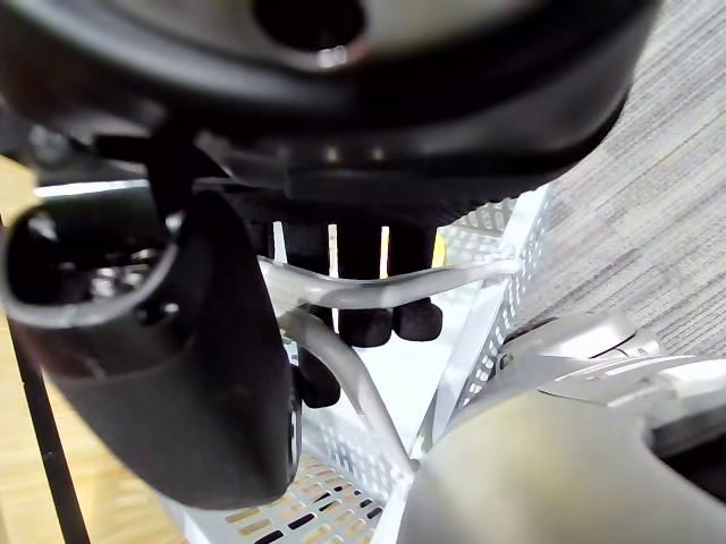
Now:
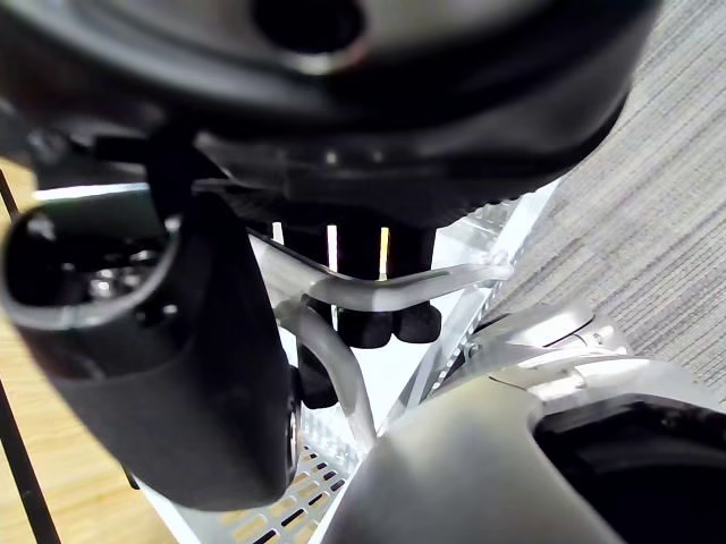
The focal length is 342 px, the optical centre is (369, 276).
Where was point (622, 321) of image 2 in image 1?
[677, 338]
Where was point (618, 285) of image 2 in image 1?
[676, 299]
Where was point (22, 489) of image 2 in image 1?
[43, 449]
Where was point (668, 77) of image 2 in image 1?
out of view
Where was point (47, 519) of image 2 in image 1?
[68, 486]
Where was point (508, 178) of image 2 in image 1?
on the gripper
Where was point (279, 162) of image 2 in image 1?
on the gripper
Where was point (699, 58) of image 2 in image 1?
out of view
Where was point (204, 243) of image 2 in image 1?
on the gripper
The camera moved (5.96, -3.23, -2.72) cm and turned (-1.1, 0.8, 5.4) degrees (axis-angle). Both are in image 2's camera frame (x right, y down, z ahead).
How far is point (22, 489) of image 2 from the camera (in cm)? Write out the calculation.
Same point in image 1: (43, 449)
Lens distortion: too large to triangulate
Depth by eye: about 28.5 cm
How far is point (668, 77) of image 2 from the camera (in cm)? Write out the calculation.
Same point in image 1: out of view, so can't triangulate
Depth by eye: about 53.0 cm
